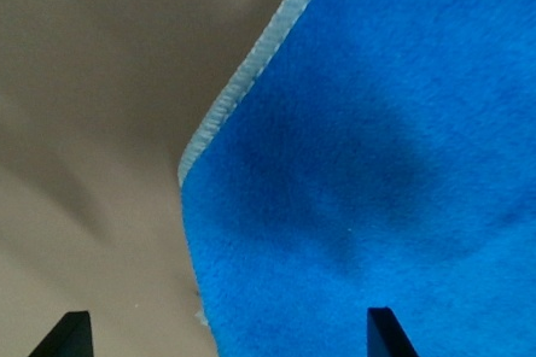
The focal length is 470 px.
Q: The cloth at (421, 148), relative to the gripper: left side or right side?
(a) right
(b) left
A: (a) right
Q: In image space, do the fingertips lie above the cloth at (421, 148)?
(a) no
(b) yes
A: (a) no
